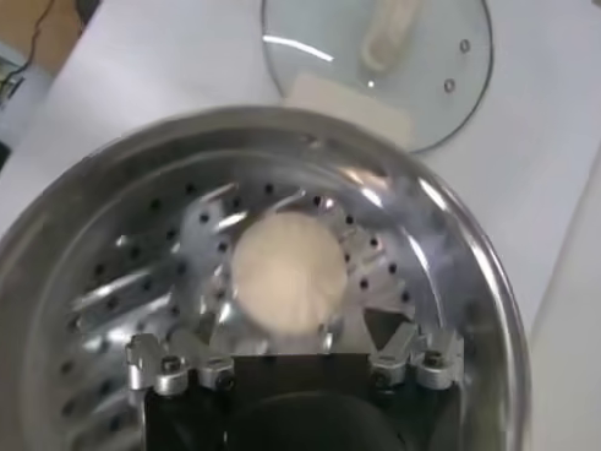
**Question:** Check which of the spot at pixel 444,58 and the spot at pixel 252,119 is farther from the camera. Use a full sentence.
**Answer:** Of the spot at pixel 444,58 and the spot at pixel 252,119, the one with the larger depth is the spot at pixel 444,58.

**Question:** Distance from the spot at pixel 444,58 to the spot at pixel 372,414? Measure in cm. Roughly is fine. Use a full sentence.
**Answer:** A string stretched from the spot at pixel 372,414 to the spot at pixel 444,58 would measure 46 cm.

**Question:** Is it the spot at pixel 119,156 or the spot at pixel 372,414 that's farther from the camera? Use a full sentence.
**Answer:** Between the spot at pixel 119,156 and the spot at pixel 372,414, the object deeper in the scene is the spot at pixel 119,156.

